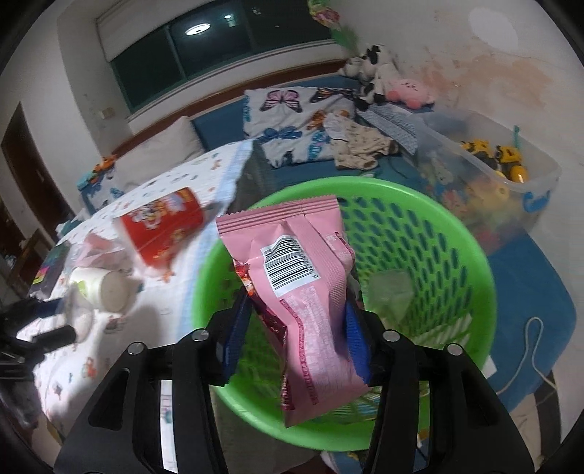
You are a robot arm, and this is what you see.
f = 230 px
Input: Locate any basket with one point. If something is missing from the image, reply "skip".
Output: <475, 255>
Input: Tell me the distance from the viewpoint to the spot at pixel <114, 328>. A rough figure will do.
Output: 200 mm
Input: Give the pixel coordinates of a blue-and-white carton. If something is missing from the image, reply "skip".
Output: skip
Input: How far does the spot at pixel <296, 301> lie from the point of view of this shot? A rough figure will do.
Output: 99 mm
Input: At which pixel can you see a pink snack wrapper, and how far away, in millimetres? If something is missing from the image, reply "skip".
Output: <307, 277>, 102 mm
